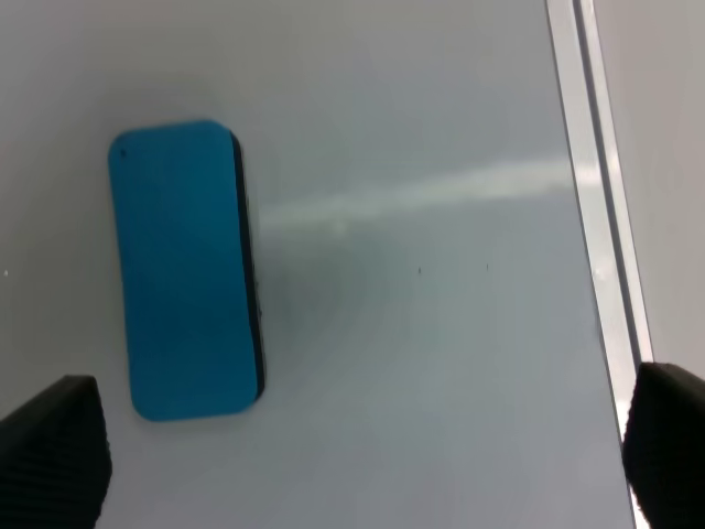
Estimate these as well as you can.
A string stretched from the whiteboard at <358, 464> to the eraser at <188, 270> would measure 9.8 centimeters.
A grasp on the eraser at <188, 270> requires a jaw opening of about 5.2 centimeters.
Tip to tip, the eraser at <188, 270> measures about 11.3 centimeters.
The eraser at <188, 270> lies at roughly 25.8 centimeters from the camera.
